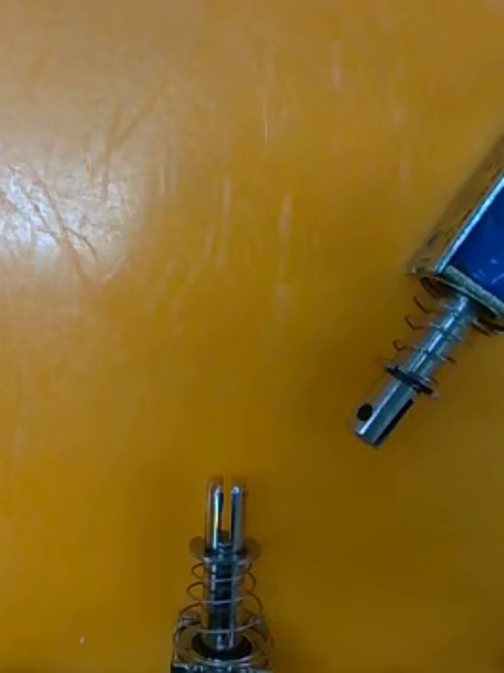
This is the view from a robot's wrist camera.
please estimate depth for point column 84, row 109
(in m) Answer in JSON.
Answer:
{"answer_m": 0.102}
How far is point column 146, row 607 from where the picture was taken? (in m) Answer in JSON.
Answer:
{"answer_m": 0.108}
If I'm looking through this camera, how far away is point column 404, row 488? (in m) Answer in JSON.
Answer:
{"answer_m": 0.110}
